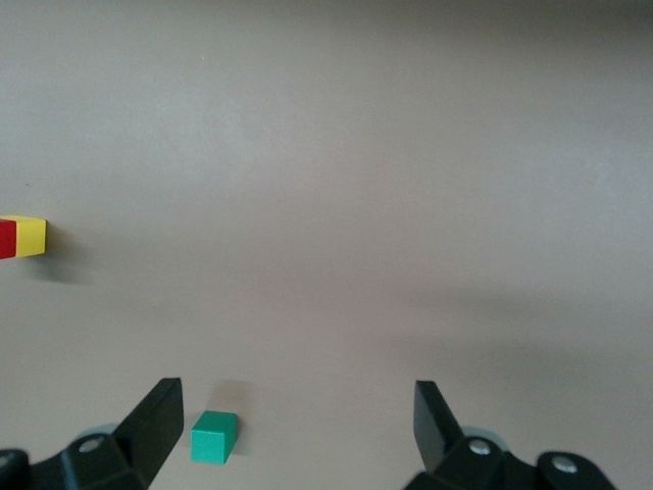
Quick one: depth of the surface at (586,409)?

543 mm.

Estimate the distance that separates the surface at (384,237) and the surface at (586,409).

370 mm.

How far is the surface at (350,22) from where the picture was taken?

503 mm.

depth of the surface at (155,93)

533 mm.

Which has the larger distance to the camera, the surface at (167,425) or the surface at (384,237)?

The surface at (384,237).

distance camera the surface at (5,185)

566 mm.

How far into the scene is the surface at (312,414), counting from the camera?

576 mm.

